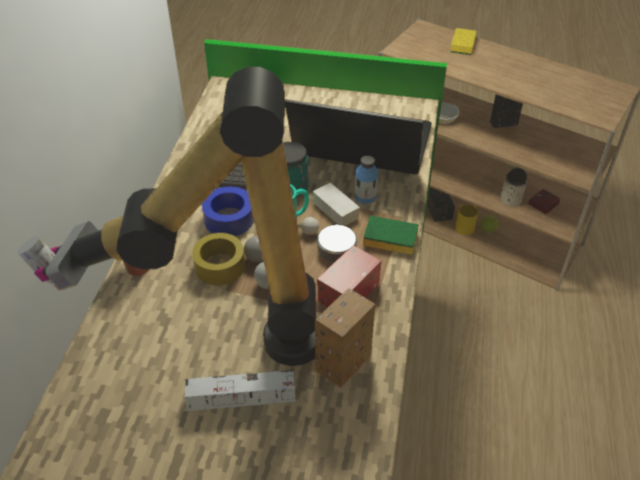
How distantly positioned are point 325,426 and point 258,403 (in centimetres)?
12.8

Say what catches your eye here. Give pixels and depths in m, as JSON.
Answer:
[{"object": "can", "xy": [335, 242], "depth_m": 1.550}, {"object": "sponge", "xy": [390, 234], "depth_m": 1.577}]

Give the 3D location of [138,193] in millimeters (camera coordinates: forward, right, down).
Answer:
(1142, -286, -73)

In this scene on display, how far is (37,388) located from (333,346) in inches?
26.83

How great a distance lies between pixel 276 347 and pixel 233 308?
15.8cm

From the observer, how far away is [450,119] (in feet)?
8.12

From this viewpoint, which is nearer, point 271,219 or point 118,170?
point 271,219

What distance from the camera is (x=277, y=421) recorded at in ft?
4.22

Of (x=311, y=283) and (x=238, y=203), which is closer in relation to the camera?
(x=311, y=283)

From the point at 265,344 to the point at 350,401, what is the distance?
0.19 m

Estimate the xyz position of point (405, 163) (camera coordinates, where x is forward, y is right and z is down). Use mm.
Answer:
(1732, 204, -183)

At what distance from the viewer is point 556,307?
8.359 ft

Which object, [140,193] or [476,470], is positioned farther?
[476,470]

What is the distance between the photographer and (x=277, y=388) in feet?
4.20

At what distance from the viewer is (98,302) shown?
1.48m

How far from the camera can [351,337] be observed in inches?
49.53

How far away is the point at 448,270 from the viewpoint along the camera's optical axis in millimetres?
2671

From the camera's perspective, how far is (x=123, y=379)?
1.35m
